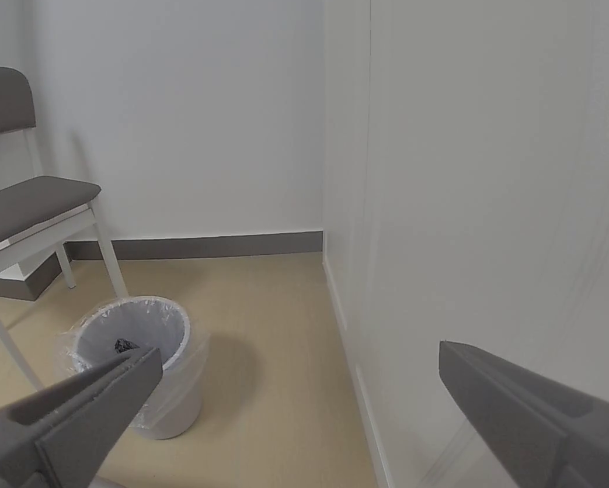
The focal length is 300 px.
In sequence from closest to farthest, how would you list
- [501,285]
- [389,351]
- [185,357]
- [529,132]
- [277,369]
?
[529,132], [501,285], [389,351], [185,357], [277,369]

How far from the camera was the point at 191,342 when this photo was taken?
1.709ft

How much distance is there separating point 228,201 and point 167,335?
22.85 inches

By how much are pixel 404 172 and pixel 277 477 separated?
0.587 metres

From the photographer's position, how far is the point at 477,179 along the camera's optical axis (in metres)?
0.194

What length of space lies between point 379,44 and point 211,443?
76.8 cm

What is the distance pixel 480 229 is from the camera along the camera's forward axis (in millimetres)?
199

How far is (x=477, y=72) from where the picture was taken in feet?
0.559

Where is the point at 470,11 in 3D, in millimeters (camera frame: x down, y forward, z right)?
(-157, 157, 119)

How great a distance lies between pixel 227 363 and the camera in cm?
75.3

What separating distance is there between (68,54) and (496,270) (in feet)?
4.146

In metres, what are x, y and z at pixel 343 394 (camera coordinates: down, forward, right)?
(0.352, 0.681, 0.092)

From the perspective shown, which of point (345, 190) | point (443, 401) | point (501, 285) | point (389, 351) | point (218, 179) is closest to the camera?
point (501, 285)

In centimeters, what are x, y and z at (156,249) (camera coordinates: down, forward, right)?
(3.2, 113.3, -58.9)

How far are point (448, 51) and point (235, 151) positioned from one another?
0.877 m

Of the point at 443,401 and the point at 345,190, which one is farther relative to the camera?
the point at 345,190

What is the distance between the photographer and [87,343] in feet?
1.638

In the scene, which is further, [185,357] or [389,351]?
[185,357]

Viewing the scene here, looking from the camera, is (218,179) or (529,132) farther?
(218,179)

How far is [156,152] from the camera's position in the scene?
0.949 m

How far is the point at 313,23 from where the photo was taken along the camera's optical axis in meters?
0.791

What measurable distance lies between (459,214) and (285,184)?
0.879m

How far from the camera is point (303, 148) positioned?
1.000 m
